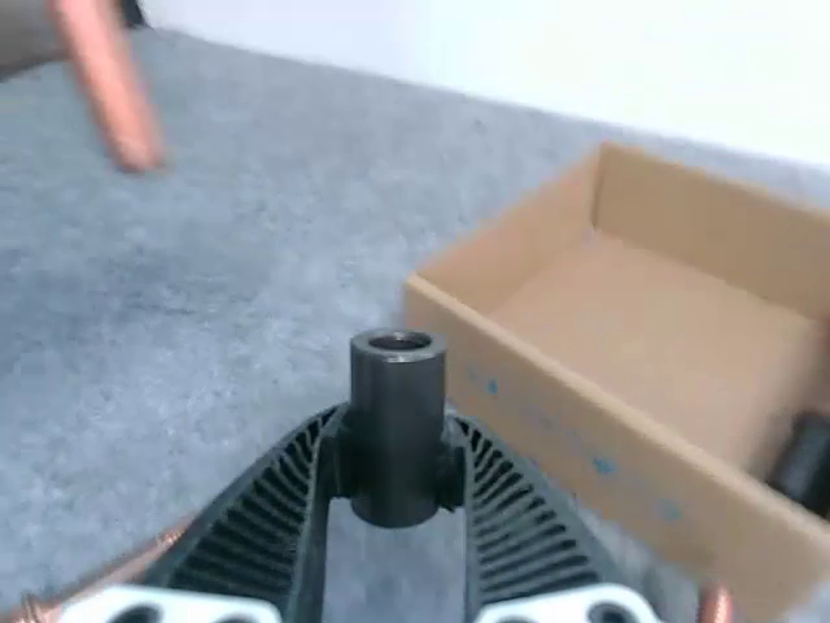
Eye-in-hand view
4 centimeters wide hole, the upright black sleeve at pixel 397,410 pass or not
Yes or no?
Yes
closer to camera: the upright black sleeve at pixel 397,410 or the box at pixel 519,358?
The upright black sleeve
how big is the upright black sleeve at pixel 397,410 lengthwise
0.038 meters
